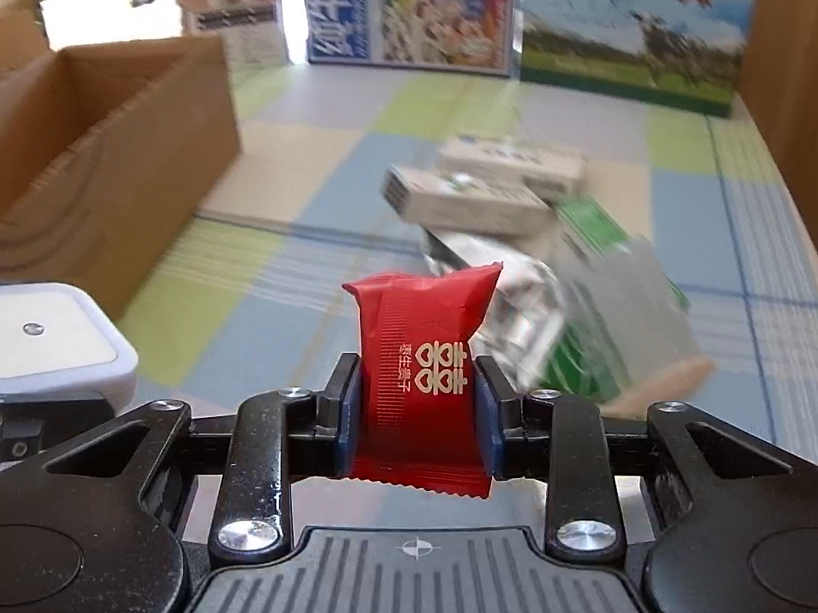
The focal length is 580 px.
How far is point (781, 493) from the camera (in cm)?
5.7
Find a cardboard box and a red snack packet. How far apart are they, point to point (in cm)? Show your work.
Cardboard box: at (72, 175), depth ≈ 31.3 cm
Red snack packet: at (415, 440), depth ≈ 12.2 cm
Difference in the image plane ≈ 22.7 cm
Depth difference = 31.3 - 12.2 = 19.1 cm
Distance = sqrt(difference in the image plane^2 + depth difference^2) = sqrt(22.7^2 + 19.1^2) = 29.7 cm
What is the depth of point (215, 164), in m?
0.511
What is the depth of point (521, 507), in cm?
26.8
